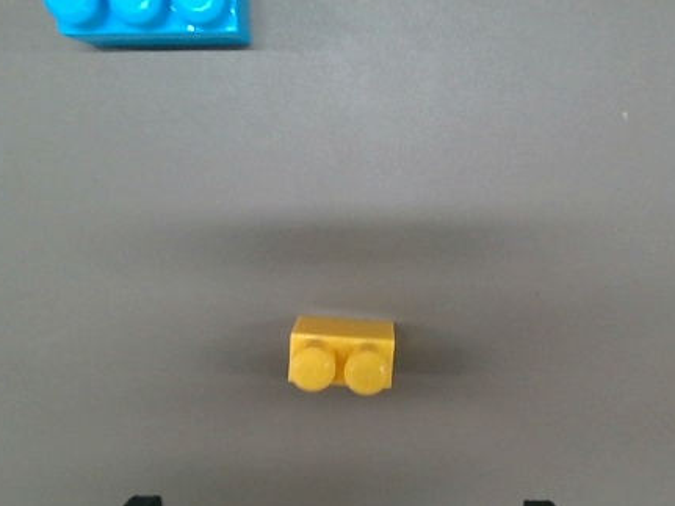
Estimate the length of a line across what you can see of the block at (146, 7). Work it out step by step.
True size ≈ 9.9 cm
Endpoints: (47, 7), (248, 7)
Apparent size = 248 − 47 = 201 px
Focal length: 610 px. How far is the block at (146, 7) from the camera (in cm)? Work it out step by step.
Depth = focal length × true size ÷ apparent size = 610 × 9.9 ÷ 201 = 30.0 cm
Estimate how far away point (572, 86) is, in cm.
36.5
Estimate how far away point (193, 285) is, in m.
0.388
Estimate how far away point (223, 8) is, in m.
0.315
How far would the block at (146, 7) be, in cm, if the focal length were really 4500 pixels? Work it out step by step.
Depth = focal length × true size ÷ apparent size = 4500 × 9.9 ÷ 201 = 221.6 cm
